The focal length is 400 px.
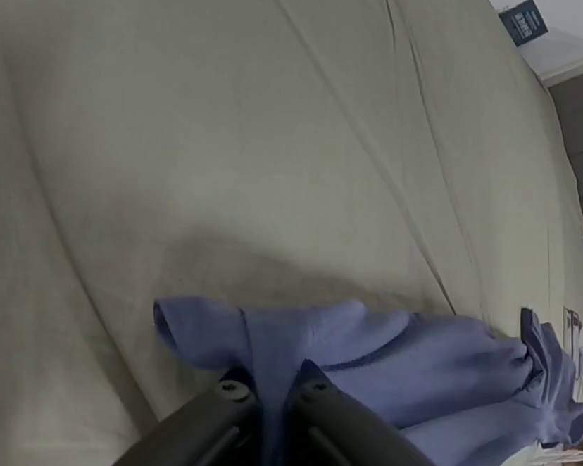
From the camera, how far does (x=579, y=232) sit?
967 mm

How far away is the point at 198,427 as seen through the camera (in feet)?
0.247

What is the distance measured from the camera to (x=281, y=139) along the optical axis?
198 mm

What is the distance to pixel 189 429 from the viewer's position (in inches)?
2.93

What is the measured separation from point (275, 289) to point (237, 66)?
11.0 cm

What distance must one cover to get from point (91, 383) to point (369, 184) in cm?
19.1

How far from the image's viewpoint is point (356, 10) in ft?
0.932

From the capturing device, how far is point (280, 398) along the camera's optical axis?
0.095 meters

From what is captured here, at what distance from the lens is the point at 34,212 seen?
0.113 metres

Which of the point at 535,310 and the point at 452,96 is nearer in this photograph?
the point at 452,96

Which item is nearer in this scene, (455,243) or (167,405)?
(167,405)

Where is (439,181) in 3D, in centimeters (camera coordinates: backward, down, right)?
(-32.7, -4.2, 12.8)

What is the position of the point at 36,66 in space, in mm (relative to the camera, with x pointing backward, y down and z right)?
(-116, -58, -92)

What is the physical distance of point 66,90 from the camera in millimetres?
124

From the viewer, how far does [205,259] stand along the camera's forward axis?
15.7cm

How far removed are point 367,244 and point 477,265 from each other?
0.189 m

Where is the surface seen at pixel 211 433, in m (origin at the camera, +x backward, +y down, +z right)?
(-0.073, 0.041, -0.015)

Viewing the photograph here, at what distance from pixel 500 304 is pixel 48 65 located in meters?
0.444

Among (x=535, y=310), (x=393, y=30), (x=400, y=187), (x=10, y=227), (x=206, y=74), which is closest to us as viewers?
(x=10, y=227)

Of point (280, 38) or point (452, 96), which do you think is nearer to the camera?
point (280, 38)

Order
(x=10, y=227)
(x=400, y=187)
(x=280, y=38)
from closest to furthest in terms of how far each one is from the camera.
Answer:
1. (x=10, y=227)
2. (x=280, y=38)
3. (x=400, y=187)

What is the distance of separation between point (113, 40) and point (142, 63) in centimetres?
1.6
